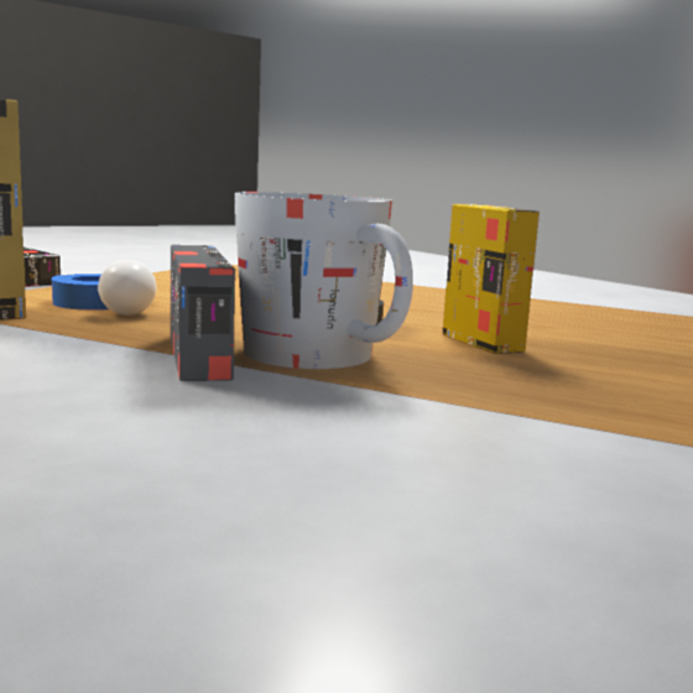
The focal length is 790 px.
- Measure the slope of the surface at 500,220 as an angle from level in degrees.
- 89°.
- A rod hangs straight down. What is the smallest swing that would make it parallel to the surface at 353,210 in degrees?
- 2°.
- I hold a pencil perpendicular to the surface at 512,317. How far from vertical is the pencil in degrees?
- 90°.
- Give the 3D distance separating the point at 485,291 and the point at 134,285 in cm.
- 23.9cm.
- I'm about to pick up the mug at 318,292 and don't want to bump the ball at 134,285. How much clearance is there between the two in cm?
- 10.1cm.
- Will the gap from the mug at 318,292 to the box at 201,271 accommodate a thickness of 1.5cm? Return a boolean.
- False
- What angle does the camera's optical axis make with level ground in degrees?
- 13°.
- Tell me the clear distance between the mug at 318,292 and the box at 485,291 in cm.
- 6.8cm.
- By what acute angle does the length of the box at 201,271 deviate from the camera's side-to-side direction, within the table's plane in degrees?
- 75°.
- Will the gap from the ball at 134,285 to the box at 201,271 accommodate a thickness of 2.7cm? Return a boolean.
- True
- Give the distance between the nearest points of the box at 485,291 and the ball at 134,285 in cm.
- 20.5cm.
